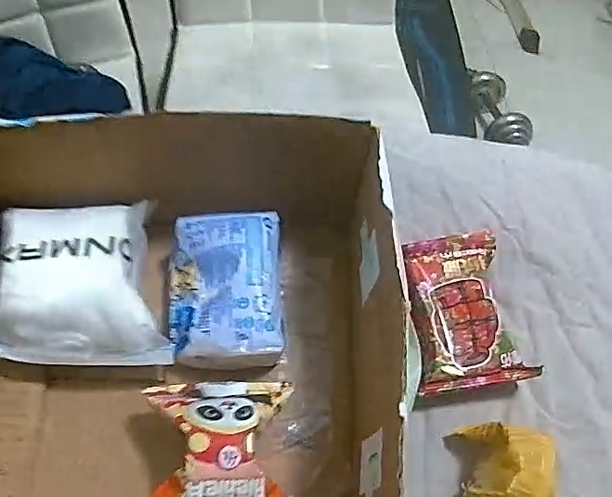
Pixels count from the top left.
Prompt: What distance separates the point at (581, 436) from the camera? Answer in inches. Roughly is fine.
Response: Approximately 14 in.

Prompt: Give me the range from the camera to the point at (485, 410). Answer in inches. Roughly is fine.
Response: Approximately 14 in.

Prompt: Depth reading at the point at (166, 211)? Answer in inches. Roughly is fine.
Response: Approximately 15 in.

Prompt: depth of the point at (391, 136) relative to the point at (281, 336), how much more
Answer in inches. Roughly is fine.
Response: Approximately 5 in.

